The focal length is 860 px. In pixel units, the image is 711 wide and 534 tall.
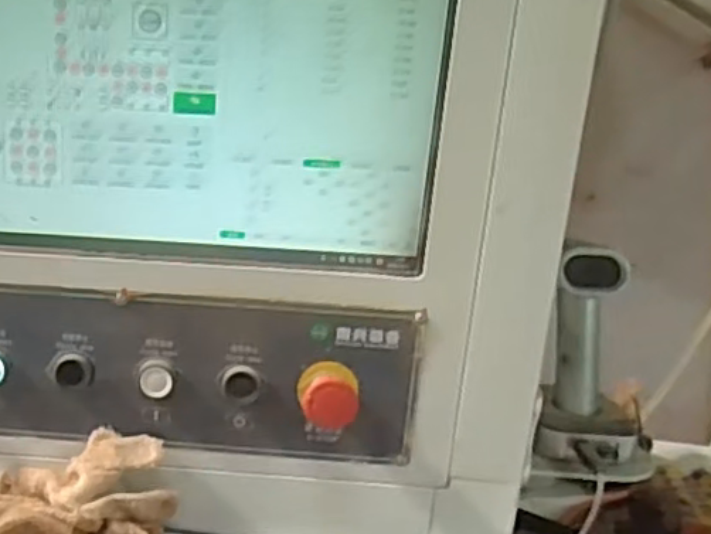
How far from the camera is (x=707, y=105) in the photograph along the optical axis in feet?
8.481

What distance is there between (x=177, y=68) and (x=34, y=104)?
10.6cm

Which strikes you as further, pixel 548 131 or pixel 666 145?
pixel 666 145

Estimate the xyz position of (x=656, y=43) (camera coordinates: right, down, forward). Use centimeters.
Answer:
(78.5, -60.1, 255.3)

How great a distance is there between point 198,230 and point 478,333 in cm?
21.7

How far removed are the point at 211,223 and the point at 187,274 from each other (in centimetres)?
4.2

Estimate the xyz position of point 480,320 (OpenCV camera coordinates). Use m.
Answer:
(0.086, 0.040, 0.653)

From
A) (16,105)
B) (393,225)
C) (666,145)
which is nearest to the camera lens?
(16,105)

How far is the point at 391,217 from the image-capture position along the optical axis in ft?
2.094

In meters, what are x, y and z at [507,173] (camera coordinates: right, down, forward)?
(0.100, -0.064, 0.629)

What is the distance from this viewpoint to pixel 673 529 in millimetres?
959

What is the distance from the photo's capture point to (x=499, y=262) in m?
0.644

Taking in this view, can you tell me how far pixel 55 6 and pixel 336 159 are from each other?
0.733 feet

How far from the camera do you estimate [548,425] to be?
2.490ft

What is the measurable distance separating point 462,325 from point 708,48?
2.111 metres

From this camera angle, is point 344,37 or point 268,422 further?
point 268,422

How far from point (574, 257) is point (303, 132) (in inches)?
10.79

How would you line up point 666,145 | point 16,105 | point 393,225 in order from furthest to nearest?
1. point 666,145
2. point 393,225
3. point 16,105

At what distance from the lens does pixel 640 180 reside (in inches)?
109.37

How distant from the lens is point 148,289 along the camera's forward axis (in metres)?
0.625

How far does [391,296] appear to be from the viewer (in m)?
0.649

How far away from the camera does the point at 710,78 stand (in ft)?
8.370

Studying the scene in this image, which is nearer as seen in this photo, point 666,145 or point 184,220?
point 184,220
